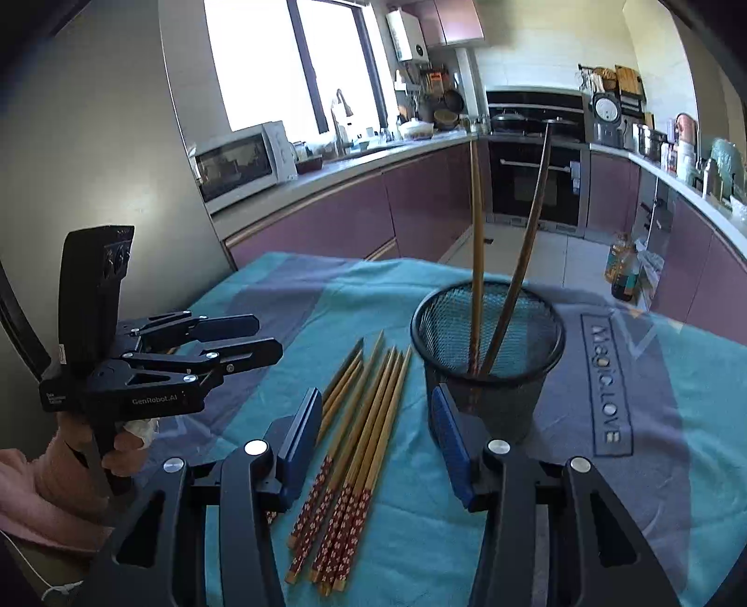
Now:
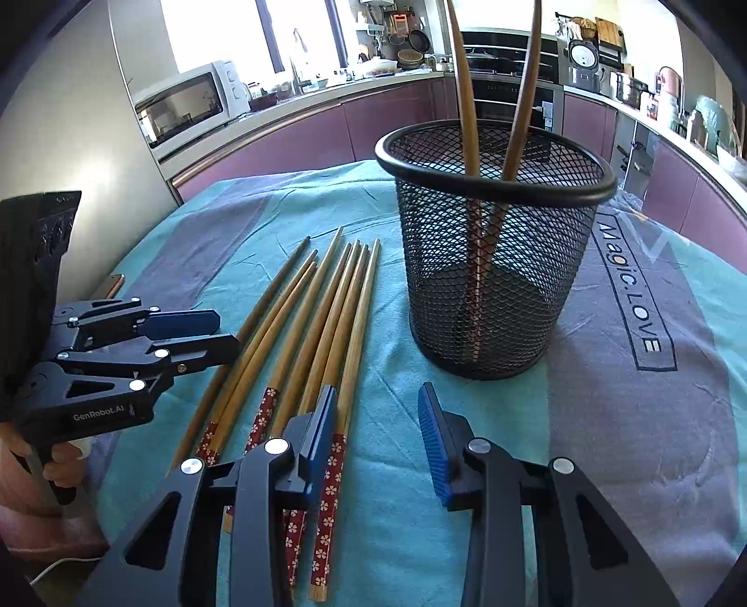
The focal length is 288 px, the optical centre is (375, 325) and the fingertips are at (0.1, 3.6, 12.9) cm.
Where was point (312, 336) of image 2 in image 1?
[359, 421]
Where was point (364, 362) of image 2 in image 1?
[393, 444]
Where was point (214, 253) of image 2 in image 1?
[275, 335]
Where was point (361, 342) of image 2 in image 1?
[390, 428]
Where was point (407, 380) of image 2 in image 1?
[422, 458]
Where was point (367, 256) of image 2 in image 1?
[401, 361]
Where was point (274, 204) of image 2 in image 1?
[326, 298]
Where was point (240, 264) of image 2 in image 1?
[299, 352]
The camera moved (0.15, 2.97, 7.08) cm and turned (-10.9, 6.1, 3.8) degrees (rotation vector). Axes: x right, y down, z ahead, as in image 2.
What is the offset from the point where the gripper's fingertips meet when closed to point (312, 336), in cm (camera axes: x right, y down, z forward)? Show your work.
In image 1: (359, 421)
Lens distortion: too large to triangulate
Estimated depth ≈ 15.5 cm
Right of the camera = (x − centre x) × depth / focal length = (312 − 375) × 15.5 / 288 = -3.4 cm
Down from the camera = (y − centre y) × depth / focal length = (336 − 325) × 15.5 / 288 = 0.6 cm
Offset = (right, down, depth) − fingertips = (-3.4, 0.6, 15.5) − (0.1, 3.6, 12.9) = (-3.5, -3.0, 2.6) cm
Between the fingers? no
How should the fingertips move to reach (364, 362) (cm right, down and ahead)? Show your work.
In image 1: (393, 444)
Lens distortion: too large to triangulate
Estimated depth ≈ 14.4 cm
Right of the camera = (x − centre x) × depth / focal length = (364 − 375) × 14.4 / 288 = -0.6 cm
Down from the camera = (y − centre y) × depth / focal length = (362 − 325) × 14.4 / 288 = 1.9 cm
Offset = (right, down, depth) − fingertips = (-0.6, 1.9, 14.4) − (0.1, 3.6, 12.9) = (-0.7, -1.7, 1.5) cm
Between the fingers? no
